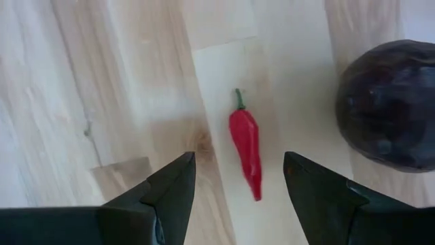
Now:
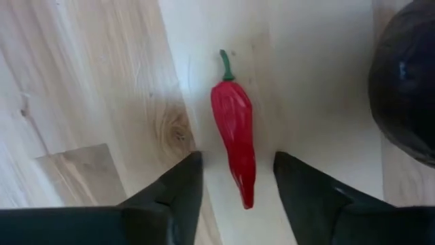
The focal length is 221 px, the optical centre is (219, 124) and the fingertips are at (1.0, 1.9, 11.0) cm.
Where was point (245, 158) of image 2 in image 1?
[254, 163]
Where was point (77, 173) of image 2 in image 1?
[121, 180]
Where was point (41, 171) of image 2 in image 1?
[93, 179]
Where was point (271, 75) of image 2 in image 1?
[270, 105]
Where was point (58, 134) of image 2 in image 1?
[111, 150]
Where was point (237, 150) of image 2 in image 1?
[248, 158]
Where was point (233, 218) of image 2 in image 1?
[245, 209]
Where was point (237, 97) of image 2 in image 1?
[248, 121]
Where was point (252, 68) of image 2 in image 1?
[257, 100]
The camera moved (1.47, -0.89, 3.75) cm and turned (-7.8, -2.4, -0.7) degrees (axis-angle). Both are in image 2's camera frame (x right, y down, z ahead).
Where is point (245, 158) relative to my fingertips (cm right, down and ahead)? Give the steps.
In image 1: (254, 163)
Lens distortion: small
With the camera's turn undone = (254, 163) rotated by (7.8, 2.4, 0.7) degrees = (263, 133)
Parallax in y = 133 - 158 = -25 px
Pixels from centre = 133 - 124 = 9 px
Depth = (focal length × move down - pixels from centre × move ahead) / parallax = (221 × (-0.89) - 9 × 3.75) / (-25) = (-196.69 - 33.75) / (-25) = -230.44 / (-25) = 9.2 cm
Right of the camera = (x - centre x) × depth / focal length = (245 - 219) × 9.2 / 221 = 1.1 cm
Down from the camera = (y - centre y) × depth / focal length = (158 - 124) × 9.2 / 221 = 1.4 cm
Offset = (right, down, depth) - fingertips = (1.1, 1.4, 9.2) - (1.0, 1.9, 11.0) = (0.1, -0.5, -1.8) cm
Would closing now pinch that exact spot? maybe
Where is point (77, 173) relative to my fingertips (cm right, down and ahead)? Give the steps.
In image 1: (121, 180)
Lens distortion: small
With the camera's turn undone = (121, 180) rotated by (7.8, 2.4, 0.7) degrees = (134, 147)
Parallax in x = 134 - 77 = 57 px
Pixels from centre = 134 - 219 = -85 px
Depth = (focal length × move right - pixels from centre × move ahead) / parallax = (221 × 1.47 - (-85) × 3.75) / 57 = (324.87 - (-318.75)) / 57 = 643.62 / 57 = 11.3 cm
Right of the camera = (x - centre x) × depth / focal length = (77 - 219) × 11.3 / 221 = -7.3 cm
Down from the camera = (y - centre y) × depth / focal length = (173 - 124) × 11.3 / 221 = 2.5 cm
Offset = (right, down, depth) - fingertips = (-7.3, 2.5, 11.3) - (1.0, 1.9, 11.0) = (-8.3, 0.6, 0.3) cm
Would closing now pinch that exact spot? no
